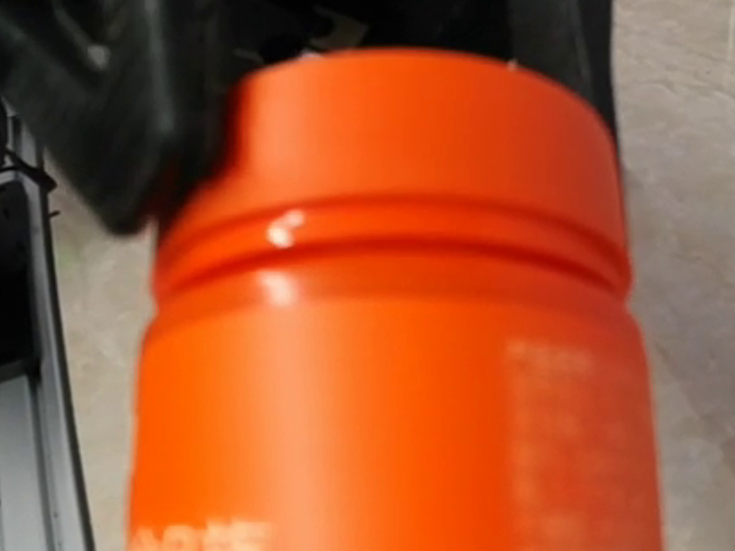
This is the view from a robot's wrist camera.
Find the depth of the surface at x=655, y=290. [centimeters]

49.1 centimeters

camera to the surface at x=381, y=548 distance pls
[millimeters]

69 millimeters

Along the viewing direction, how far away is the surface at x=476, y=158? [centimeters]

8.0 centimeters

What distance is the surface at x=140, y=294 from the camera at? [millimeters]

548 millimeters

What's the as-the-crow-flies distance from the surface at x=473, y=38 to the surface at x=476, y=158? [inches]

2.9 inches

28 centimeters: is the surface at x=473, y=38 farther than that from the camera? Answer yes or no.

no

